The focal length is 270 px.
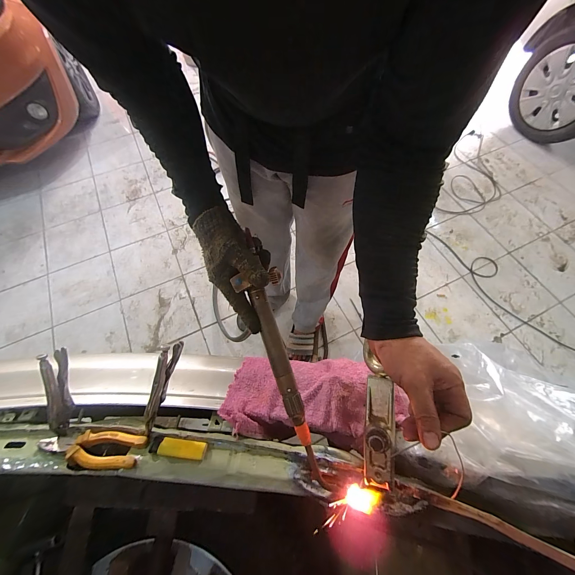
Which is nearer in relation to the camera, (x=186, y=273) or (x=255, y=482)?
(x=255, y=482)

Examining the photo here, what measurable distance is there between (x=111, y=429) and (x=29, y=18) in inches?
91.00

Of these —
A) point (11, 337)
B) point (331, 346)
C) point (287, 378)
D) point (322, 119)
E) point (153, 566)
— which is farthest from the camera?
point (11, 337)

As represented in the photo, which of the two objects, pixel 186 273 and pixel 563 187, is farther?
pixel 563 187

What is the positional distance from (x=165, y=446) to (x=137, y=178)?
179.5 centimetres

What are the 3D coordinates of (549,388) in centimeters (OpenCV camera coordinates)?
(41.8, 16.1, 43.0)

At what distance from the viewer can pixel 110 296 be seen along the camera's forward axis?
1377mm

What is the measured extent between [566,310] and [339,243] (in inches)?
50.35

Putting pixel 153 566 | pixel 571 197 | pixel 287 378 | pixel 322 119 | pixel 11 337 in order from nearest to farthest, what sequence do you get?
pixel 287 378
pixel 322 119
pixel 153 566
pixel 11 337
pixel 571 197

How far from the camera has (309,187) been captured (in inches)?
21.72

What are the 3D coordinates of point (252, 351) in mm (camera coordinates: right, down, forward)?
(-156, 283, 1187)

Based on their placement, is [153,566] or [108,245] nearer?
[153,566]

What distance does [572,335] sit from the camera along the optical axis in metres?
1.209

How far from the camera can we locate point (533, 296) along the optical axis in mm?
1282

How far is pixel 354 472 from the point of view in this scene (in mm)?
384

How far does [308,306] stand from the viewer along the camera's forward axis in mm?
1031

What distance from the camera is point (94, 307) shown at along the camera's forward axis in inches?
53.46

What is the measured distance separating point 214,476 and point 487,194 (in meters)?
1.919

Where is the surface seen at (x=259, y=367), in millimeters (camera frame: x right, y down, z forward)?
(-53, 153, 517)

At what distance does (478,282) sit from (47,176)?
271.2 cm

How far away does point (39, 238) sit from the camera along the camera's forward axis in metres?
1.597

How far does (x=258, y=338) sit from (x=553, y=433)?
998 millimetres

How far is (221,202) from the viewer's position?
1.302 ft
